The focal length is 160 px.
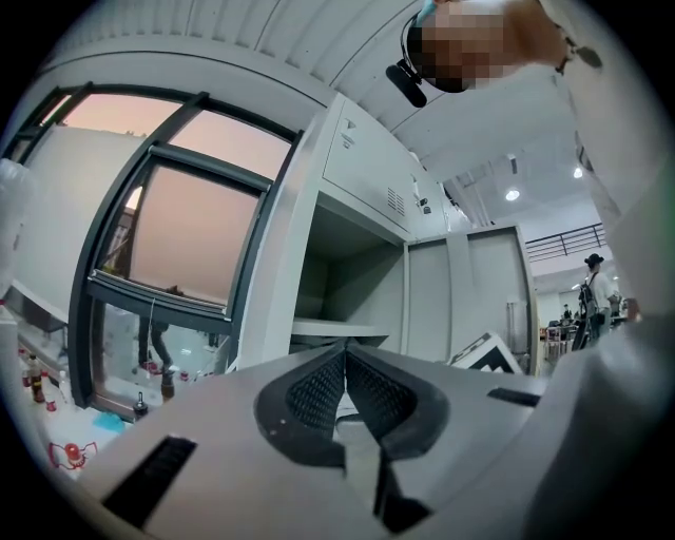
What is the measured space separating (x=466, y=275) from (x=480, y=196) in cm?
585.8

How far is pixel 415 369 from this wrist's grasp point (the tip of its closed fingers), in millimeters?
52

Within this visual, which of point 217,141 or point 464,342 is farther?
point 217,141

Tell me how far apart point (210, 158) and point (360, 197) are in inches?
40.47

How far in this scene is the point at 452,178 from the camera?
346.0 centimetres

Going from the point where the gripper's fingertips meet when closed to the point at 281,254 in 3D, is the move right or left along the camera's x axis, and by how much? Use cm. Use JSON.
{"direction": "left", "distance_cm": 8.2}

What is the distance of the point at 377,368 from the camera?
75mm

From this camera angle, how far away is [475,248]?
264mm

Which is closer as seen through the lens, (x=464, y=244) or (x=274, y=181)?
(x=464, y=244)

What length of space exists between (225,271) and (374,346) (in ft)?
2.886

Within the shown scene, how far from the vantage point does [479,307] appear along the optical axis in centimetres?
23.1

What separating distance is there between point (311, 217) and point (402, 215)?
26.3cm

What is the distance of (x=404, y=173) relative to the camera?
453 mm

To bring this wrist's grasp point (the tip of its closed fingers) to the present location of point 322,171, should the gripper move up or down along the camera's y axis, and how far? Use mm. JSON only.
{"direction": "up", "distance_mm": 225}

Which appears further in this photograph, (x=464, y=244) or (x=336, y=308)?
(x=336, y=308)

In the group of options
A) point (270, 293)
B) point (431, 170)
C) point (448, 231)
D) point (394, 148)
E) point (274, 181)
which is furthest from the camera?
point (431, 170)

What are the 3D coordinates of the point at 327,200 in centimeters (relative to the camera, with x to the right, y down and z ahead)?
(-2.0, -11.8, 26.3)

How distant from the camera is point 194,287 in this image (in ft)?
2.342

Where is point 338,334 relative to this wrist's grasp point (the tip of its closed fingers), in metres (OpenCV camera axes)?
(-0.010, 0.069, 0.173)

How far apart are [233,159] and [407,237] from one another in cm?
121.7

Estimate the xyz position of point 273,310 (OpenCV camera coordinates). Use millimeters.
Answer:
(-76, 48, 174)

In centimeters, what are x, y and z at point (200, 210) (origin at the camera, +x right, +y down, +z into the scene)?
(-81.3, -34.6, 73.3)

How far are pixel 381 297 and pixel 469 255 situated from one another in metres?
0.234

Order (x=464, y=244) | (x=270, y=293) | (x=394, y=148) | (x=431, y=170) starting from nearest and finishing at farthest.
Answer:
(x=270, y=293)
(x=464, y=244)
(x=394, y=148)
(x=431, y=170)

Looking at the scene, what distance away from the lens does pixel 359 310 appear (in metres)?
0.469

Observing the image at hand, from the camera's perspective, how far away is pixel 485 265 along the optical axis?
24.3 cm

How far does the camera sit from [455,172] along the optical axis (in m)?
1.285
